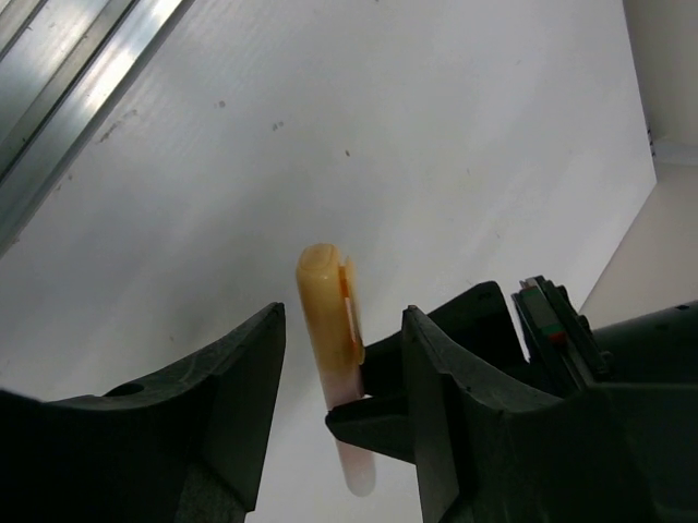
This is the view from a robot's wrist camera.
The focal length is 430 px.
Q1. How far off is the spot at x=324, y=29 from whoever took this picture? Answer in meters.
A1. Approximately 0.290 meters

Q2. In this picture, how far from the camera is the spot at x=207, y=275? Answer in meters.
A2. Approximately 0.297 meters

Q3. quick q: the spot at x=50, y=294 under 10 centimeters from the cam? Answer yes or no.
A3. No

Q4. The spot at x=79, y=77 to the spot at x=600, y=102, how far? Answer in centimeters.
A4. Approximately 56.2 centimeters

